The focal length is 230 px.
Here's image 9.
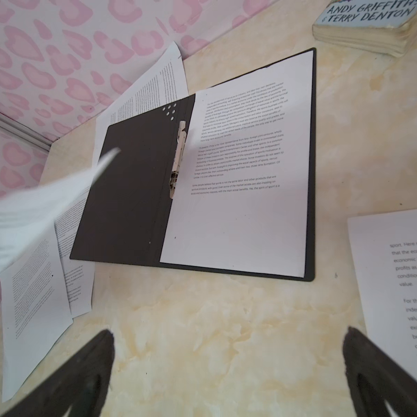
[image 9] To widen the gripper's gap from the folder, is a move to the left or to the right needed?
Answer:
right
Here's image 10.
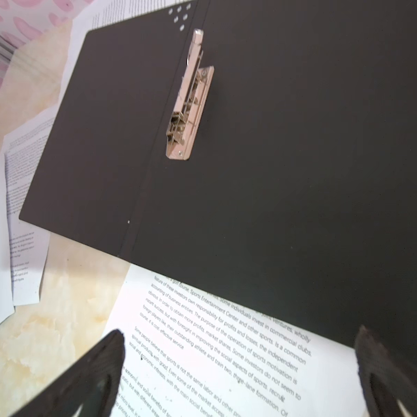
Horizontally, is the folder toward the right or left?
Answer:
right
